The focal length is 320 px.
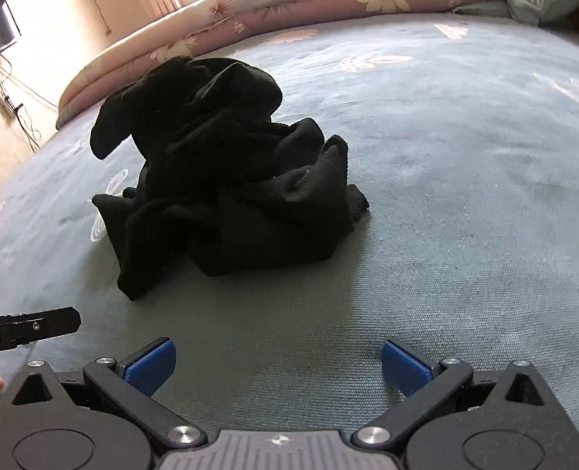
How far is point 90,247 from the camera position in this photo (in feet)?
0.97

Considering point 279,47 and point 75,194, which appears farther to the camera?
point 279,47

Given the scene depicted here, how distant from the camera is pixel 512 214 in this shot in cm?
17.9

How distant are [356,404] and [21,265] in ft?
1.53

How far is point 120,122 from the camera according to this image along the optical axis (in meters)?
0.22

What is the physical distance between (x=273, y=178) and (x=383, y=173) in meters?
0.09

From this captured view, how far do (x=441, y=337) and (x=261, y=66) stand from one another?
57.2 cm

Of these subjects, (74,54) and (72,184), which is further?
(74,54)

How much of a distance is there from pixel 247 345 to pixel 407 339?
0.09 meters

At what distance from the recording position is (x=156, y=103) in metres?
0.22

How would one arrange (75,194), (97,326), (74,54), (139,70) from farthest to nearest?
(74,54)
(139,70)
(75,194)
(97,326)

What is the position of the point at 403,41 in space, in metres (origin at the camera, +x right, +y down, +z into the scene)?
(0.205, -0.355, 0.478)

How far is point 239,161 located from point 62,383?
0.17 m

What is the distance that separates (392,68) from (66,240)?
0.49 meters

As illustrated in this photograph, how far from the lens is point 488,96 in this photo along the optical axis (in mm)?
287

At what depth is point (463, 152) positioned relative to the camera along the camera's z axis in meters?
0.23

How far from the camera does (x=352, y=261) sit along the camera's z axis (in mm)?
192

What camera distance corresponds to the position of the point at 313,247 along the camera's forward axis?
0.19 meters

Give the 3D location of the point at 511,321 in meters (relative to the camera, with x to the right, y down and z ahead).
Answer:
(0.118, 0.042, 0.135)

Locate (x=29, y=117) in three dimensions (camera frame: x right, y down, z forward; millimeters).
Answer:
(-1538, -761, 1351)

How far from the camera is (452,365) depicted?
0.08 metres

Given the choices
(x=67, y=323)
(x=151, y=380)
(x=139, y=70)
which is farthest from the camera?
(x=139, y=70)
